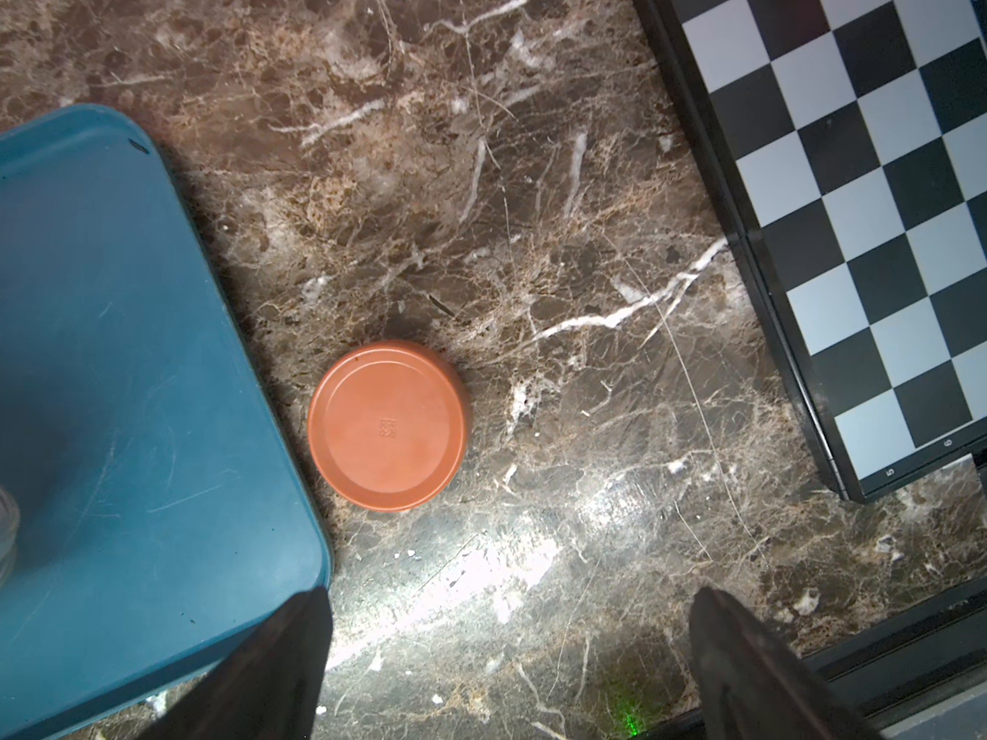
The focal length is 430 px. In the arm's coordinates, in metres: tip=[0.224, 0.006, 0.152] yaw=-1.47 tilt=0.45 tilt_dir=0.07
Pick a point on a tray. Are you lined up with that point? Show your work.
Tray: at (65, 308)
Where the gripper would land: (505, 464)
Gap right in the picture ~ -0.225 m
Gap up in the picture ~ 0.078 m
Picture right, in the arm's axes = (cos(yaw), sin(yaw)) = (cos(-1.47), sin(-1.47)) = (0.101, -0.995)
Picture up, in the arm's axes = (-sin(yaw), cos(yaw)) = (0.995, 0.101)
Move = gap right * picture right + gap up * picture up = -0.225 * (0.101, -0.995) + 0.078 * (0.995, 0.101) = (0.055, 0.232) m
Target = tip + move = (0.224, 0.006) + (0.055, 0.232) = (0.279, 0.238) m
Length of the move = sqrt(0.055**2 + 0.232**2) = 0.238 m
Lined up (within 0.02 m)? 0.238 >= 0.02, so no
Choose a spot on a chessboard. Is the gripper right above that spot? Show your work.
Chessboard: at (894, 209)
Where the gripper would land: (505, 464)
Gap right in the picture ~ 0.187 m
Gap up in the picture ~ 0.123 m
Picture right, in the arm's axes = (cos(yaw), sin(yaw)) = (cos(-1.47), sin(-1.47)) = (0.101, -0.995)
Picture up, in the arm's axes = (-sin(yaw), cos(yaw)) = (0.995, 0.101)
Move = gap right * picture right + gap up * picture up = 0.187 * (0.101, -0.995) + 0.123 * (0.995, 0.101) = (0.141, -0.174) m
Target = tip + move = (0.224, 0.006) + (0.141, -0.174) = (0.365, -0.168) m
Length of the move = sqrt(0.141**2 + (-0.174)**2) = 0.224 m
Lined up (within 0.02 m)? 0.224 >= 0.02, so no
